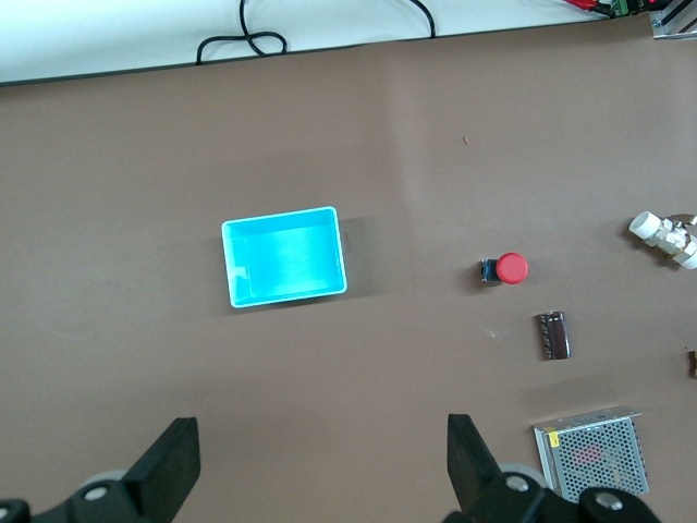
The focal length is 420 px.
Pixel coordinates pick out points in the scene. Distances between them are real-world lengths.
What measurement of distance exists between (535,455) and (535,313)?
19.4 cm

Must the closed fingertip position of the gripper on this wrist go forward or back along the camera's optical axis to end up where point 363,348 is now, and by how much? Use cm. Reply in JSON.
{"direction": "forward", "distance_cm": 41.8}

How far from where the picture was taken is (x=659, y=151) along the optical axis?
0.597 m

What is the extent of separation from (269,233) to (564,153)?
435mm

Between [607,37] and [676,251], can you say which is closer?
[676,251]

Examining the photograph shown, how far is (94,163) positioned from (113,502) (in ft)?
2.050

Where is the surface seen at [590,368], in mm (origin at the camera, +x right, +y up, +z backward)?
(330, -141, -578)

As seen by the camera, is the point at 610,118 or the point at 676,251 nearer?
the point at 676,251

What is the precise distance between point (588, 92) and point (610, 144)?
82mm

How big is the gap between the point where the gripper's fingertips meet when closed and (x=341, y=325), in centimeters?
42.0

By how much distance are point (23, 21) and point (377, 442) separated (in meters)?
0.791

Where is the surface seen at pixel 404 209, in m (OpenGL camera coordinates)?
(0.074, 0.079, -0.594)

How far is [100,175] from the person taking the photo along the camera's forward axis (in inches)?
23.61

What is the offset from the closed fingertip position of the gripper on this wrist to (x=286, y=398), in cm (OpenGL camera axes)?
(-7.9, -11.9, -41.3)

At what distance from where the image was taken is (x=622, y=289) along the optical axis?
585mm

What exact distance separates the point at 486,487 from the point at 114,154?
65.7cm

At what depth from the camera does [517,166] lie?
1.959 ft

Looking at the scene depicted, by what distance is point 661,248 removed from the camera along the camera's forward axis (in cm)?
58.4

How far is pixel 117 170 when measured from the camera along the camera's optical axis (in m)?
0.600

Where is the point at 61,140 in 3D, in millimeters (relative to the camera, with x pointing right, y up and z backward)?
(-419, 182, -604)

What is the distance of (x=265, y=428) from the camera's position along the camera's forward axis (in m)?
0.575

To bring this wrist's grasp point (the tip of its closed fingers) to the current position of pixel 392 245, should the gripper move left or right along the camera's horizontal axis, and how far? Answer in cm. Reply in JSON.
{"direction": "right", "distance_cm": 6.7}

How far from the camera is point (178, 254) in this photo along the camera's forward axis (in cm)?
59.2

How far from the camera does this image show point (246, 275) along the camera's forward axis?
58.2 centimetres
